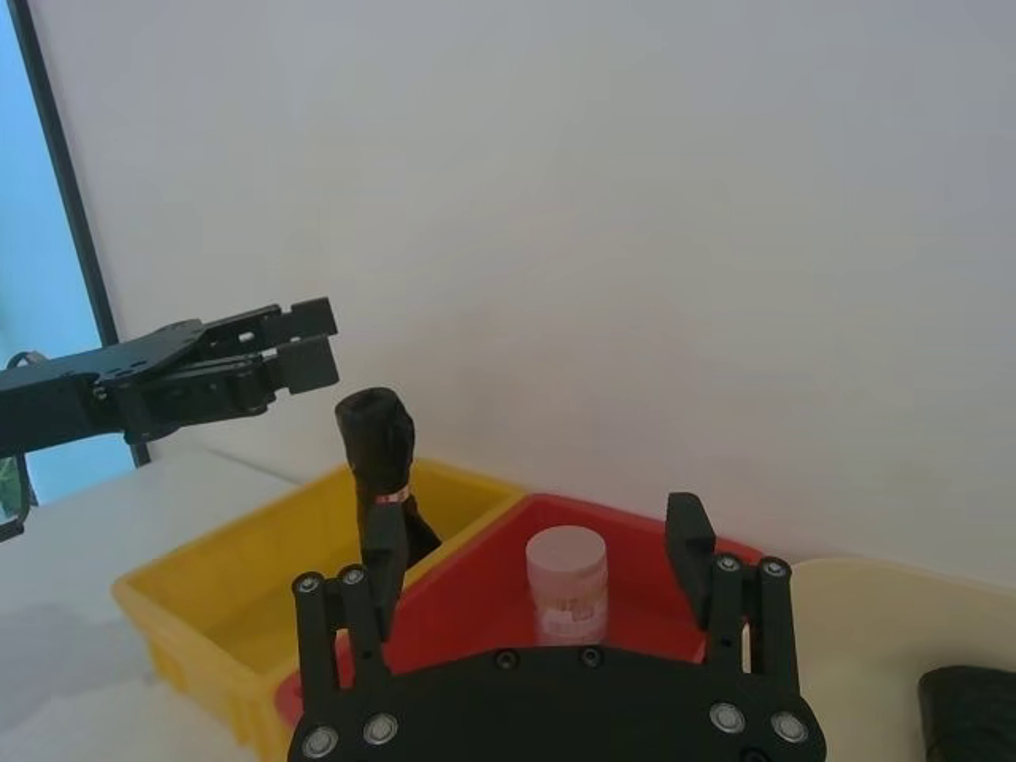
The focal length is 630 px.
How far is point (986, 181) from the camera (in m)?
0.271
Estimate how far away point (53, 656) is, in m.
0.451
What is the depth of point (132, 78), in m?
0.664
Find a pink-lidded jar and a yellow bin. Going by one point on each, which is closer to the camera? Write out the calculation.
Pink-lidded jar: pixel (565, 556), depth: about 38.1 cm
Yellow bin: pixel (210, 604), depth: about 46.1 cm
Comparison: 38.1 < 46.1
Closer: pink-lidded jar
